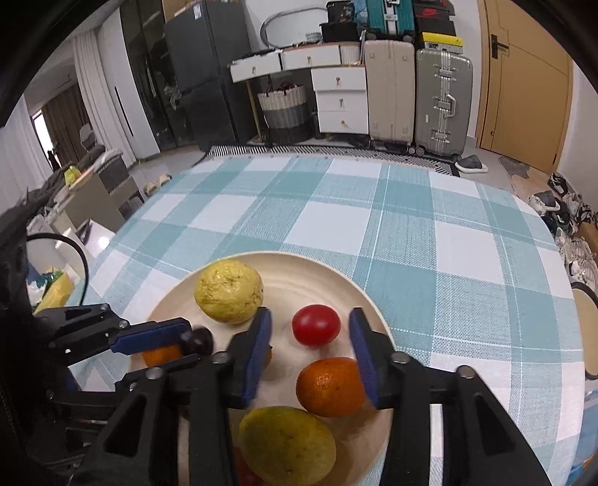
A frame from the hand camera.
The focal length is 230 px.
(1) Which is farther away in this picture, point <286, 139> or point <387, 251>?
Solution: The farther one is point <286, 139>.
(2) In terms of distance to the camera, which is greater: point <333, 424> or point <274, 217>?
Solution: Point <274, 217>, by depth.
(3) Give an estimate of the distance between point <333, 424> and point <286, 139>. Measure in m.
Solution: About 1.943 metres.
